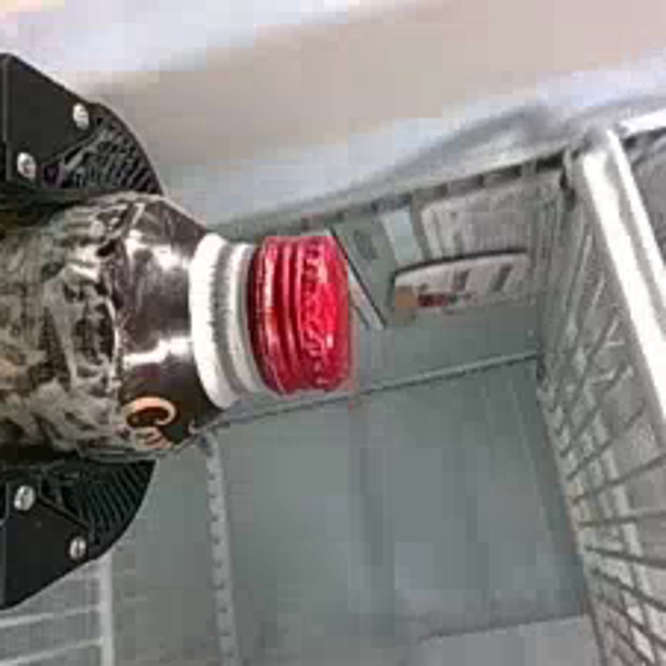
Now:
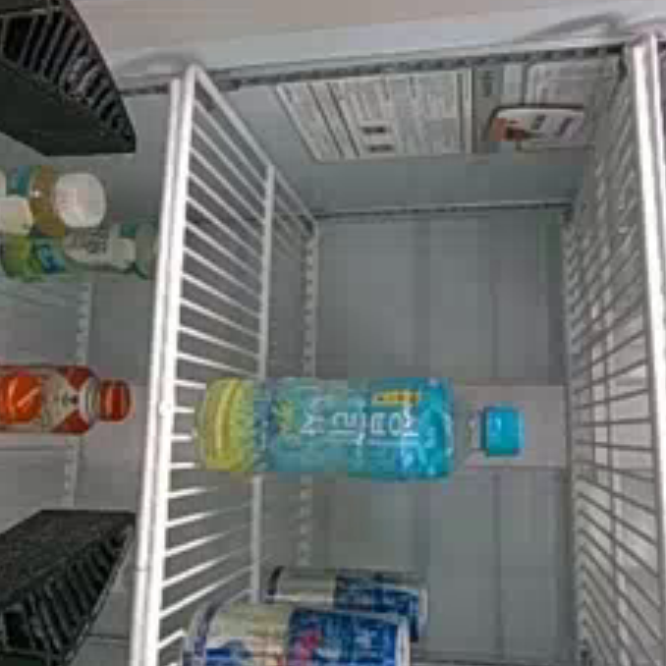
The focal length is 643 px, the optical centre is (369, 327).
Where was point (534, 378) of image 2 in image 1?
[545, 606]
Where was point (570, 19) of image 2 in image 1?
[459, 128]
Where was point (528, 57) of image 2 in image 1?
[410, 199]
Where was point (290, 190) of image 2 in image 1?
hidden
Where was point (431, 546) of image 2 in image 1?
out of view
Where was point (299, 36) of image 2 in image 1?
hidden
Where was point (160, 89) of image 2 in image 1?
out of view
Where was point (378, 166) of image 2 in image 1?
hidden
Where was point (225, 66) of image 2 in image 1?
out of view
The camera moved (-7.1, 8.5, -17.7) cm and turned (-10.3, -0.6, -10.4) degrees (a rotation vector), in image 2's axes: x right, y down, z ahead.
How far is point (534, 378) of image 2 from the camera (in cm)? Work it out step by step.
Same point in image 1: (545, 606)
Lens distortion: small
Without the rotation = (545, 606) rotated by (10.3, 0.6, 10.4) degrees = (501, 504)
Shift in y = 504 - 378 = 126 px
Pixels from centre = 504 - 327 = 177 px
Depth = (focal length × move down - pixels from centre × move ahead) / shift = (643 × 8.5 - 177 × (-17.7)) / 126 = (5465.5 - (-3132.9)) / 126 = 8598.4 / 126 = 68.2 cm
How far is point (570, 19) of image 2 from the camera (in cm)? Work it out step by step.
Same point in image 1: (459, 128)
Lens distortion: small
Without the rotation = (459, 128) rotated by (10.3, 0.6, 10.4) degrees = (521, 15)
Shift in x = 521 - 570 = -49 px
Pixels from centre = 521 - 369 = 152 px
Depth = (focal length × move right - pixels from centre × move ahead) / shift = (643 × (-7.1) - 152 × (-17.7)) / (-49) = (-4565.3 - (-2690.4)) / (-49) = -1874.9 / (-49) = 38.3 cm
